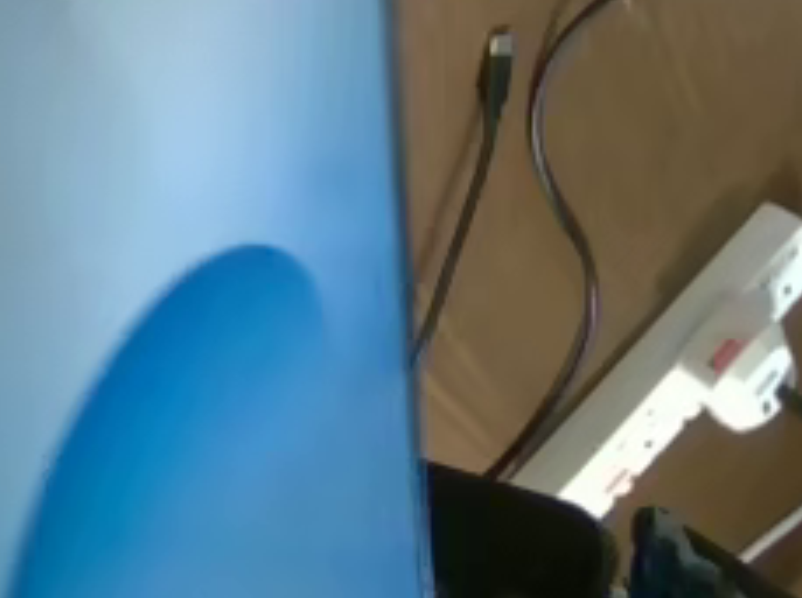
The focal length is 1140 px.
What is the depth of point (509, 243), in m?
0.478
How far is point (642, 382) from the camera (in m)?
0.560
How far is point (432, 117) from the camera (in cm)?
41.8
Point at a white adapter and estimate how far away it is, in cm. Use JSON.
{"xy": [705, 361], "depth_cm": 53.7}
